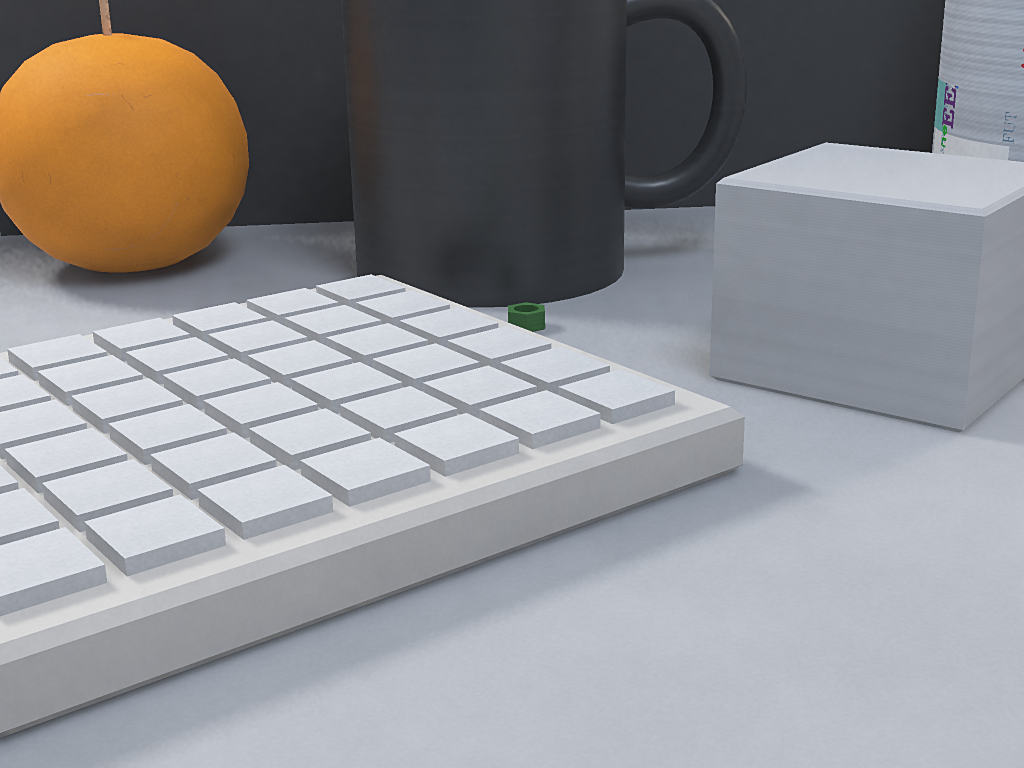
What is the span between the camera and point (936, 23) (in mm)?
476

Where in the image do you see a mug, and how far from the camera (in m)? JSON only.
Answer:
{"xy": [511, 140], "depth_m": 0.361}

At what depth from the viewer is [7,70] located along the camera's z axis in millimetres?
448

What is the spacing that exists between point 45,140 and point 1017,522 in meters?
0.273

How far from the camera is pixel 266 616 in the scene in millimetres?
206

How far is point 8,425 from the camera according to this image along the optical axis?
25.1 cm

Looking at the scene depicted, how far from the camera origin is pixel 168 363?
28.3 centimetres

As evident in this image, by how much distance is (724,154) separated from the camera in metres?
0.404

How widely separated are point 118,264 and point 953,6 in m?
0.262

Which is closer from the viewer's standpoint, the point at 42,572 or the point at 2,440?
the point at 42,572

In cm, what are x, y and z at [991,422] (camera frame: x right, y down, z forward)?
(10.2, 0.8, 28.9)

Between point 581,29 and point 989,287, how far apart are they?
0.445 feet

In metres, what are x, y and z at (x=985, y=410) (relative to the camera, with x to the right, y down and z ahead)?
(0.102, 0.006, 0.292)

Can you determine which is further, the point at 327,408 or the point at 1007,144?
the point at 1007,144

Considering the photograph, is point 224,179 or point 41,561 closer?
point 41,561

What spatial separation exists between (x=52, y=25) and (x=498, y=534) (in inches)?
11.66

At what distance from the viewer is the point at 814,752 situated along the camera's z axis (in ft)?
0.592

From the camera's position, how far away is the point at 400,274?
1.250 ft

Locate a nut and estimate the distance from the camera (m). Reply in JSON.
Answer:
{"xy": [527, 316], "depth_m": 0.352}
